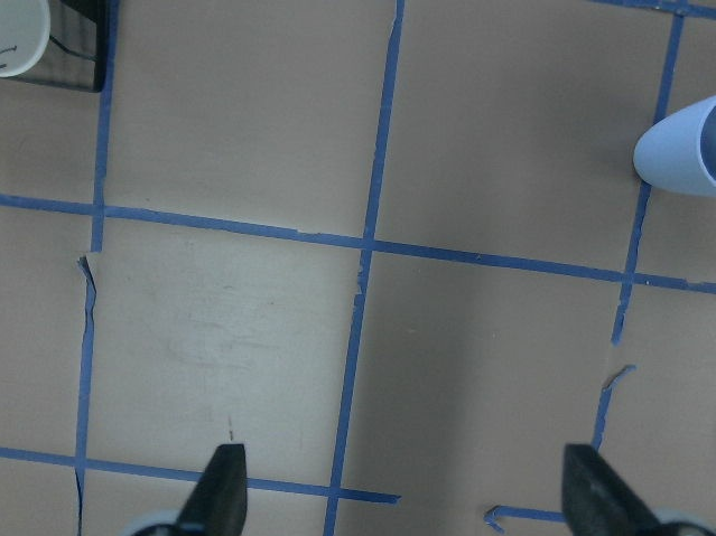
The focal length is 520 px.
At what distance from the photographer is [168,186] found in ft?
1.510

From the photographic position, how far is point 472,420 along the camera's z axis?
491mm

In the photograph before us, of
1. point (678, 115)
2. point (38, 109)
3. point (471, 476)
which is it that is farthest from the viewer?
point (471, 476)

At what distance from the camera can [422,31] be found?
44.6 cm

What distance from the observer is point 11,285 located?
0.469m

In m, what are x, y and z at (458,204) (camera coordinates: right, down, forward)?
(0.091, -0.057, 0.466)

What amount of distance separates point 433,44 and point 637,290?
0.291 m

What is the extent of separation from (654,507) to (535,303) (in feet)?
0.792

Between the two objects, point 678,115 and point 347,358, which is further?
point 347,358

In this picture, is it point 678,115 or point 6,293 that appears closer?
point 678,115

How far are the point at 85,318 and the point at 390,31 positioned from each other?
37.3 centimetres

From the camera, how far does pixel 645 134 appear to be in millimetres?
441

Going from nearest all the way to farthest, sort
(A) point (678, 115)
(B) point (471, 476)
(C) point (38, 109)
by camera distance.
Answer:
(A) point (678, 115), (C) point (38, 109), (B) point (471, 476)

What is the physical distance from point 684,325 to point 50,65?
2.008ft

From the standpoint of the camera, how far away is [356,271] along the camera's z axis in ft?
1.548

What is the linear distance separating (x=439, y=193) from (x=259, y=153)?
16.4cm

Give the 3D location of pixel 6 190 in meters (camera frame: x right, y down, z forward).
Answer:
(-0.311, -0.068, 0.459)

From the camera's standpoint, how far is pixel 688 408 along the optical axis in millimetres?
492

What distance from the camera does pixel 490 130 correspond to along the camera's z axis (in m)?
0.458

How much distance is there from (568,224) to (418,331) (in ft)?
0.551

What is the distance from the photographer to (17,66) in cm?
35.6

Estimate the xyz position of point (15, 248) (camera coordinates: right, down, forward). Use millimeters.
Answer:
(-307, -17, 465)

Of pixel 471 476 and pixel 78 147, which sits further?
pixel 471 476
